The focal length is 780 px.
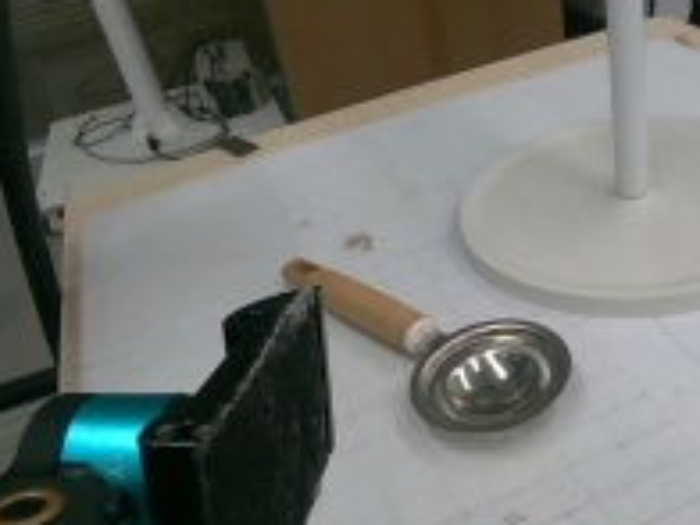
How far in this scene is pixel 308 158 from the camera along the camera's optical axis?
0.615 m

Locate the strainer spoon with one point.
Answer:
(491, 373)

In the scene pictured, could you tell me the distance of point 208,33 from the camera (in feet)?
8.827

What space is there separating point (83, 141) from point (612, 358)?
7.714 feet

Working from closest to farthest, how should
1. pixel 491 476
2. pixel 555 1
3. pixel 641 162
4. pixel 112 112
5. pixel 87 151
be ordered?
pixel 491 476, pixel 641 162, pixel 555 1, pixel 87 151, pixel 112 112

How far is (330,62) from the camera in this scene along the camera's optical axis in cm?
202.9

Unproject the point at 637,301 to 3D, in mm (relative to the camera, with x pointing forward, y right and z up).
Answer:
(357, 139, -19)

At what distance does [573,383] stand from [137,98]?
7.103 feet

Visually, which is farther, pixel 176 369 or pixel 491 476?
pixel 176 369

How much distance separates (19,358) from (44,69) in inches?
53.82

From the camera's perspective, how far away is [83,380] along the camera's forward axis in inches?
17.23

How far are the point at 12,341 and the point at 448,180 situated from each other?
150.2cm

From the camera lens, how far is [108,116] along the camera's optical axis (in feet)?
8.592

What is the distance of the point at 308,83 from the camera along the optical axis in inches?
80.91

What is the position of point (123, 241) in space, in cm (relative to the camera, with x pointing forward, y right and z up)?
(57.2, -15.2, 1.4)

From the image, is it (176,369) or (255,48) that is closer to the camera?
(176,369)

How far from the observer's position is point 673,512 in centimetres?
26.4

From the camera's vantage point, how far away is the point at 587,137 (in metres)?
0.510
